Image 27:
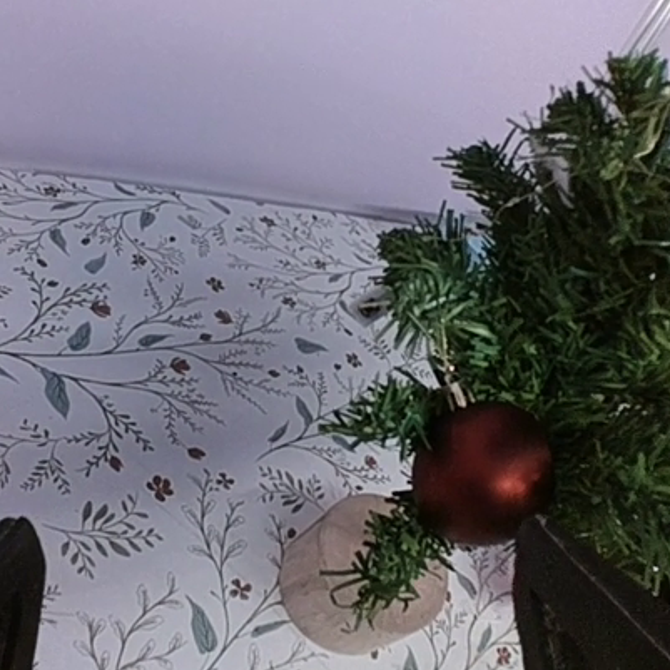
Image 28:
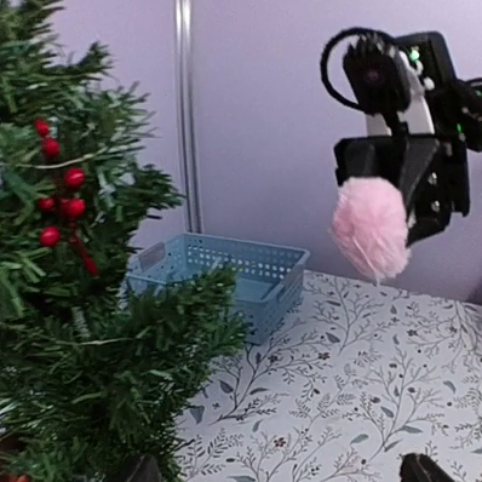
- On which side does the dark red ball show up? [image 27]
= right
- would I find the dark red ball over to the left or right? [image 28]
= left
